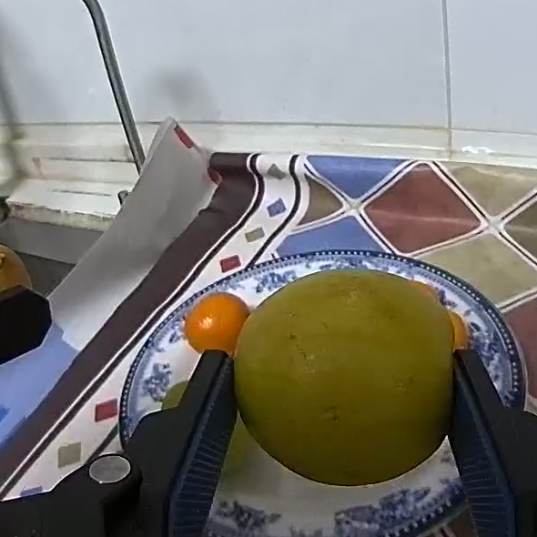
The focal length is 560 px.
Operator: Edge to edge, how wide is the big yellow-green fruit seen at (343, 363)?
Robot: 44 mm.
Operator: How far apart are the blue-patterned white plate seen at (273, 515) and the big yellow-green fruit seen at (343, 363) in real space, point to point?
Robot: 168 mm.
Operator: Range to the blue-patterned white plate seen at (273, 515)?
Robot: 226 mm.
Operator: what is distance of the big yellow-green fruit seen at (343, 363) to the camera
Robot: 101 mm.
